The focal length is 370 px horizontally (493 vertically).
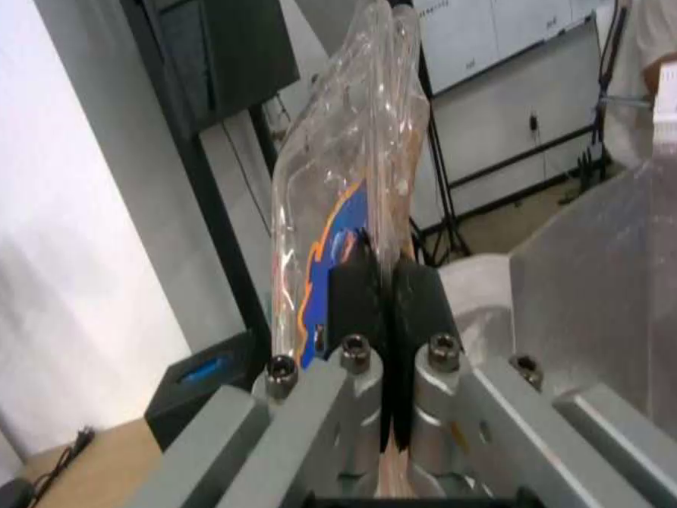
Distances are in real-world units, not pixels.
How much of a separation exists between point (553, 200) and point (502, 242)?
57.1 centimetres

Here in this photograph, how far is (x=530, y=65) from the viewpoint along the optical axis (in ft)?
8.800

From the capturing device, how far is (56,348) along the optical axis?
848 millimetres

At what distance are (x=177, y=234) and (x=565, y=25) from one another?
2.632 m

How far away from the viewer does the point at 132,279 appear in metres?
0.774

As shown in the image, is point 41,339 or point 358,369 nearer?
point 358,369

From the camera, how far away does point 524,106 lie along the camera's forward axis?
277.2 cm

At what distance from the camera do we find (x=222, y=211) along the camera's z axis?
32.94 inches

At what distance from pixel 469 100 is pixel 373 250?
2967mm

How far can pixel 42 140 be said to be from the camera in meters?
0.696

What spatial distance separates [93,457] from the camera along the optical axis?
0.841 metres

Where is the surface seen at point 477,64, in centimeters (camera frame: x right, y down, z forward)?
(94.5, -96.7, 249.8)

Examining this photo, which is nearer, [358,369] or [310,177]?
[358,369]

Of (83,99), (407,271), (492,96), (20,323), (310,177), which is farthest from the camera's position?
(492,96)

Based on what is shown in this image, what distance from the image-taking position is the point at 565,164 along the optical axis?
2841 millimetres

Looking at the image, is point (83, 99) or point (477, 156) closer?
point (83, 99)

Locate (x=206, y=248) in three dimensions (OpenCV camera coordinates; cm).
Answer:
(-33.3, -1.1, 94.4)

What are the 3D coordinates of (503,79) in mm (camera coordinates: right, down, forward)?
(1224, -972, 2726)

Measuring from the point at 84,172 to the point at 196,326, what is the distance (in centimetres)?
32.4

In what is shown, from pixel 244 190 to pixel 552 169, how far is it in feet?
8.589

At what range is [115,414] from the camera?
0.894 metres

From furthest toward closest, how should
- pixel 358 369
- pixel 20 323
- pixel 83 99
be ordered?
pixel 20 323 → pixel 83 99 → pixel 358 369

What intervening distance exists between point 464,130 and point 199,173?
8.177ft
